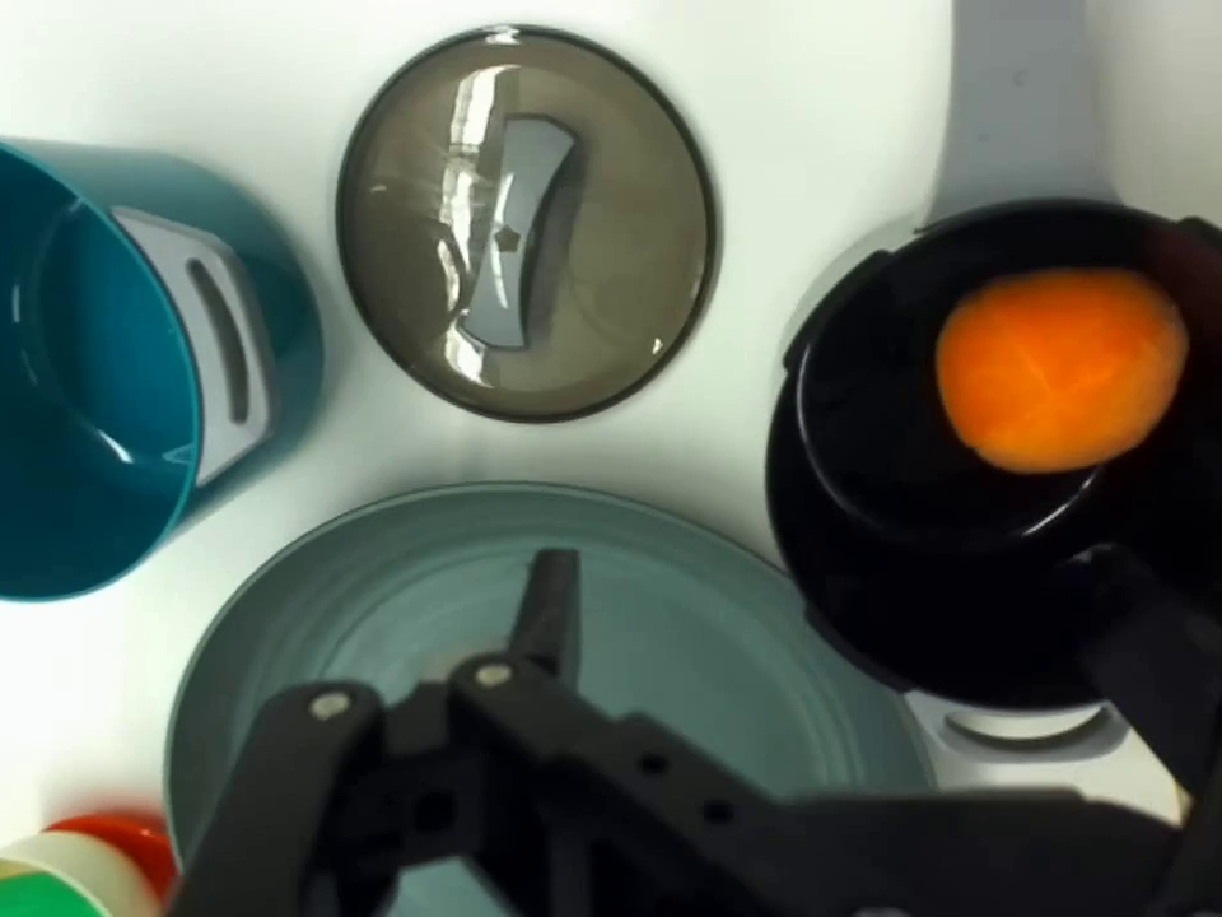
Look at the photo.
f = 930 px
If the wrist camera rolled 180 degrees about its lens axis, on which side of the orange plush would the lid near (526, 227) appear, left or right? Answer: right
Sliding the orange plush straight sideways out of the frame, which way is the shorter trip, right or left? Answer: right
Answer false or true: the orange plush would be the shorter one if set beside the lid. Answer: true
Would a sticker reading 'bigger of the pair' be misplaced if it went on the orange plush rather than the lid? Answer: yes
